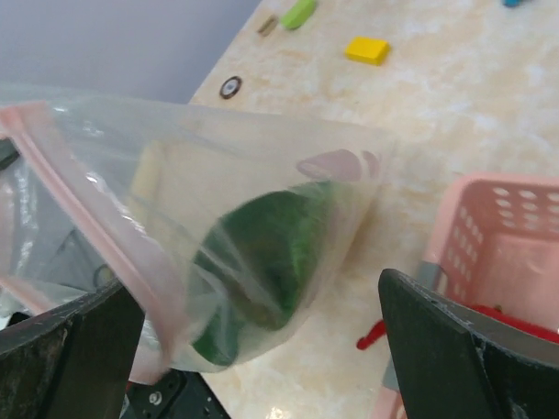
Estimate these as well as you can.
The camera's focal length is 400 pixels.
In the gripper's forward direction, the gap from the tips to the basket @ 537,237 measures 9.3 centimeters.
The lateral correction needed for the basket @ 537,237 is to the right.
